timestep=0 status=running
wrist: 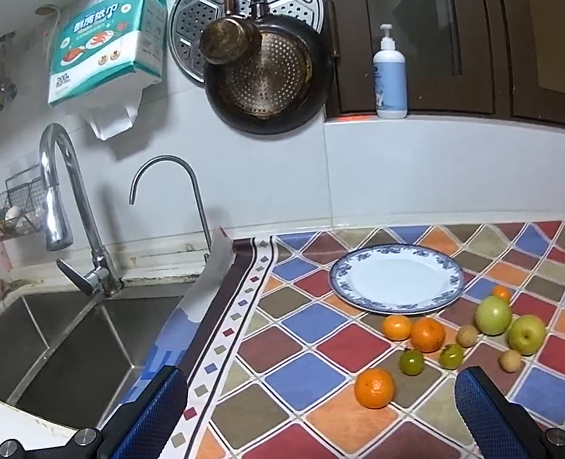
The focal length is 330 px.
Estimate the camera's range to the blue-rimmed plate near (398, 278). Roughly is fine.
496 millimetres
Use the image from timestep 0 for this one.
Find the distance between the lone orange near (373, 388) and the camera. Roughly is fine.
269 millimetres
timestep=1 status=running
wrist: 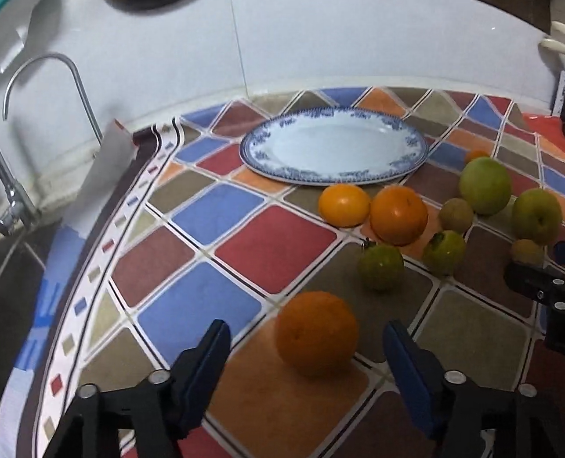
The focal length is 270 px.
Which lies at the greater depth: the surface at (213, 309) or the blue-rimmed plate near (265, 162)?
the blue-rimmed plate near (265, 162)
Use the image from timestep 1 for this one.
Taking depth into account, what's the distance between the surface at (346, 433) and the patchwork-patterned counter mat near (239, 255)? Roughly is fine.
138 millimetres
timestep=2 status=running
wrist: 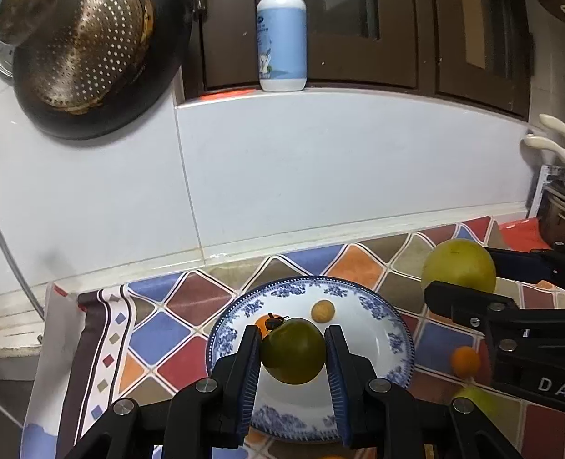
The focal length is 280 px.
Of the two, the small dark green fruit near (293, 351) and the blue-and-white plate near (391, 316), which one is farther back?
the blue-and-white plate
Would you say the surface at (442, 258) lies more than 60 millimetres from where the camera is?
yes
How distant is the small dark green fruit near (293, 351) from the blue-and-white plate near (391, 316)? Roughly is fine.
236 millimetres
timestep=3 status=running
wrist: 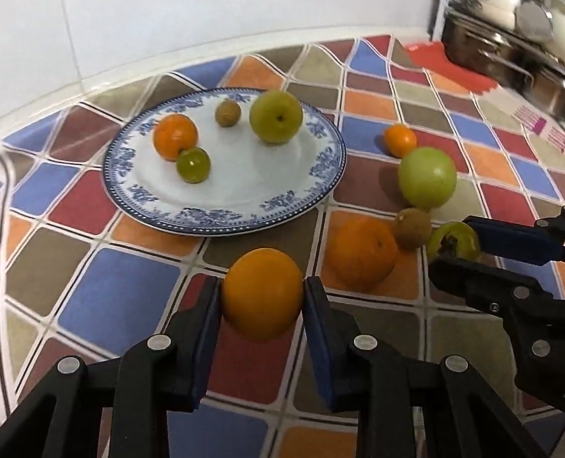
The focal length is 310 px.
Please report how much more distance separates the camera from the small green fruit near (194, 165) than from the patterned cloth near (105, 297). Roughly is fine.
57 millimetres
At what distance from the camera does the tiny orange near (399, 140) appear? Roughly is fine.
266 millimetres
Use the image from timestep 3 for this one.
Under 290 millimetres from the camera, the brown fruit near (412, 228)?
yes
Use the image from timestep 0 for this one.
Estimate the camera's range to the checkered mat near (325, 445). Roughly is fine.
243 millimetres
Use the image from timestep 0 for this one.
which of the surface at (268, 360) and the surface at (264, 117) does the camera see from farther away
the surface at (264, 117)
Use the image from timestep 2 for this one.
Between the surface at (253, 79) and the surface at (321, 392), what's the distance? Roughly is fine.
382 millimetres
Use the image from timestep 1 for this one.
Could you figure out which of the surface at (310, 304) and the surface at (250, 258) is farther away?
the surface at (250, 258)
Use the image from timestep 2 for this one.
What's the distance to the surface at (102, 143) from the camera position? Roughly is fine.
269 millimetres
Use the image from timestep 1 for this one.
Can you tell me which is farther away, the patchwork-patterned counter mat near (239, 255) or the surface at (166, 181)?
the surface at (166, 181)
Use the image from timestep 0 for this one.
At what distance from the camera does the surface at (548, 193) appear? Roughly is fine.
532 millimetres
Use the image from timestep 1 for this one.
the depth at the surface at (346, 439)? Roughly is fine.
94 millimetres
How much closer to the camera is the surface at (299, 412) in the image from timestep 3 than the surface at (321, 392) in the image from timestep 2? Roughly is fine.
90 millimetres
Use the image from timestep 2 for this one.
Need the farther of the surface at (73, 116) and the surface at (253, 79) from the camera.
the surface at (253, 79)
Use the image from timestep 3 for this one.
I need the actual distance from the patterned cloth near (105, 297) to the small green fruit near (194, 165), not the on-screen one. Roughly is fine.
119 millimetres
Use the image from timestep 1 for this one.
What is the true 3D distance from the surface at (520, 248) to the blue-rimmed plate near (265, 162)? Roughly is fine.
242 millimetres
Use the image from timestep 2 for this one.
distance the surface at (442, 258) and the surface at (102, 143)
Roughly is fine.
350 millimetres
